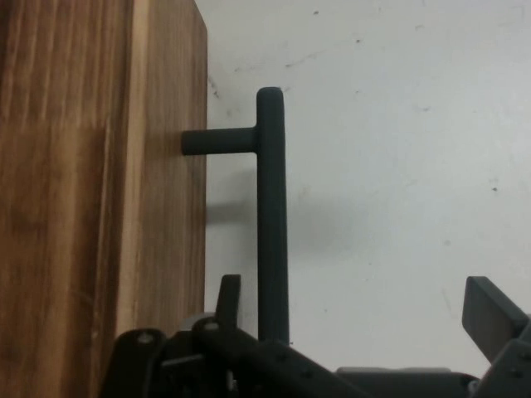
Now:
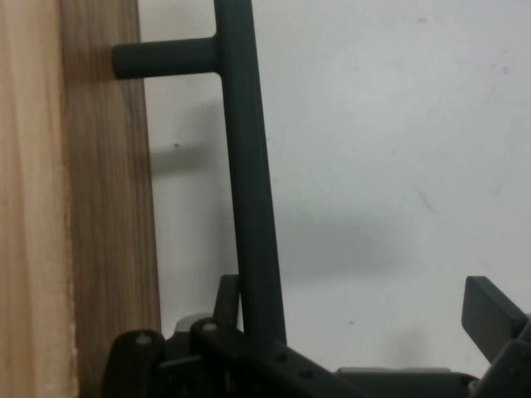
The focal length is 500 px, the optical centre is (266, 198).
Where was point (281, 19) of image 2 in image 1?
out of view
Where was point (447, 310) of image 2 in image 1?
out of view
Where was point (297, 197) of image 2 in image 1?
out of view
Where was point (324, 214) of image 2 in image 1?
out of view
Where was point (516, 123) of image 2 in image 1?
out of view
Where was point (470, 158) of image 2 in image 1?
out of view
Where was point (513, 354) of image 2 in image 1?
on the gripper
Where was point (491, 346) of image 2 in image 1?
on the gripper
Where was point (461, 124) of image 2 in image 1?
out of view
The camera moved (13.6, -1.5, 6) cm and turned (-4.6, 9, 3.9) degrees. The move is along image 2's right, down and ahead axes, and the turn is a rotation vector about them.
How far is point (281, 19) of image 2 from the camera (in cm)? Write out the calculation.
Match in image 1: out of view, so can't triangulate
Depth: about 27.0 cm
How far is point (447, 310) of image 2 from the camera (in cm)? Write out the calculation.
Match in image 1: out of view, so can't triangulate
Depth: about 24.8 cm
